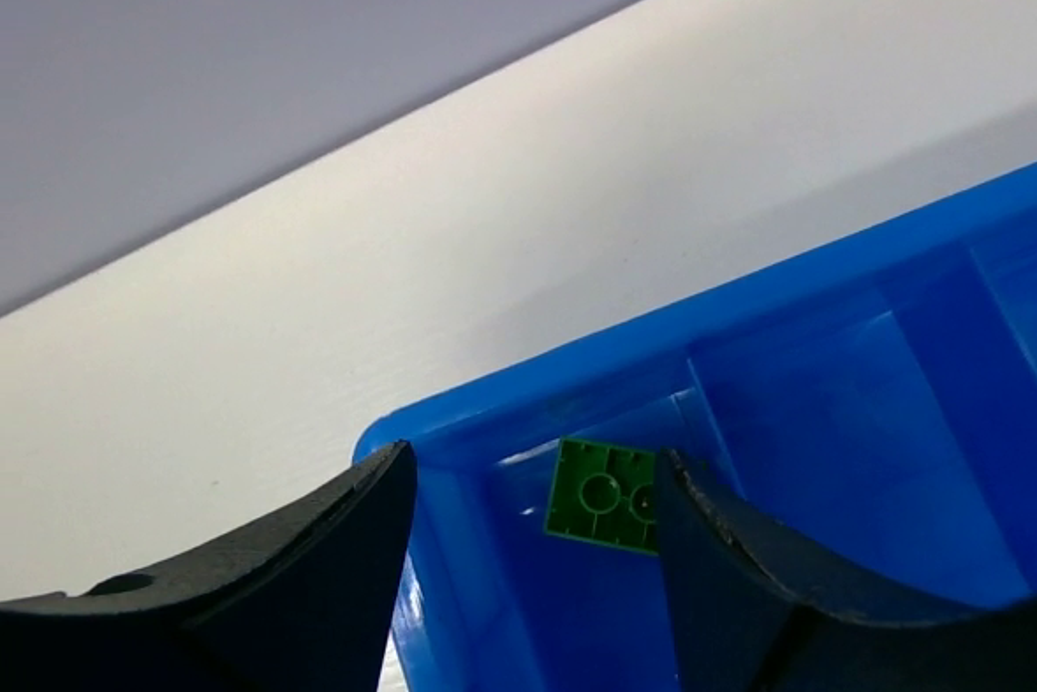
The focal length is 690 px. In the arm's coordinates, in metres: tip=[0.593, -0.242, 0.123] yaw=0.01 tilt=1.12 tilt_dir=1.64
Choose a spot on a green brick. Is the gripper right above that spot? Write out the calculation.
Green brick: at (603, 495)
Where the gripper would land: (569, 485)
Offset right in the image ~ 0.011 m
Offset up in the image ~ -0.003 m
Image right, in the arm's axes = (cos(yaw), sin(yaw)) = (cos(0.01), sin(0.01)) = (1.000, 0.010)
Image up, in the arm's axes = (-sin(yaw), cos(yaw)) = (-0.010, 1.000)
Move = offset right * image right + offset up * image up = 0.011 * (1.000, 0.010) + (-0.003) * (-0.010, 1.000) = (0.011, -0.003) m
Target = tip + move = (0.593, -0.242) + (0.011, -0.003) = (0.604, -0.245) m
Distance to move = sqrt(0.011**2 + (-0.003)**2) = 0.011 m
Lined up (within 0.02 m)? 0.011 < 0.02, so yes
